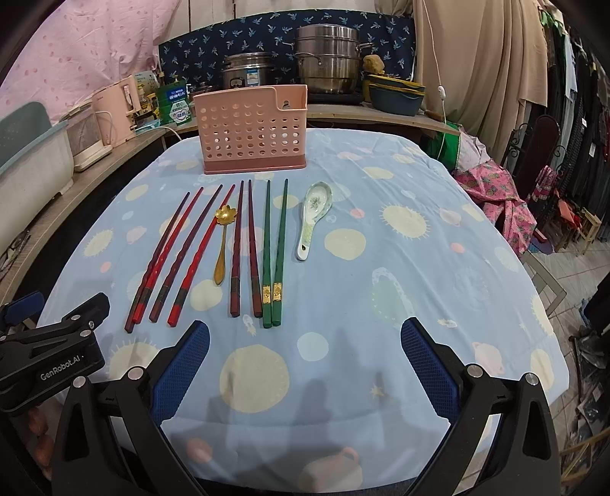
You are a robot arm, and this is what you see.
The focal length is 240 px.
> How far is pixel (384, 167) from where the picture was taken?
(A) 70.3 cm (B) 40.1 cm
(B)
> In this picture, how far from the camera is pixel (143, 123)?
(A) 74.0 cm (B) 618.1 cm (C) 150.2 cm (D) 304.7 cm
(A)
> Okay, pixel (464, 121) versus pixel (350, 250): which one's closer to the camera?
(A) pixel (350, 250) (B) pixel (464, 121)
(A)
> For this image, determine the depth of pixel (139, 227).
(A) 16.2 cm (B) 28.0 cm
(B)
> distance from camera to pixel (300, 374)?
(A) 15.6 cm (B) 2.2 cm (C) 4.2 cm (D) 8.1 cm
(A)
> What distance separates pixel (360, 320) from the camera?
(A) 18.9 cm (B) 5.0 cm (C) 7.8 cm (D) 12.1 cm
(A)
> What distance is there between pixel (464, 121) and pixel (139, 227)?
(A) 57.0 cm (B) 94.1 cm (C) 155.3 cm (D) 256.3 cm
(C)
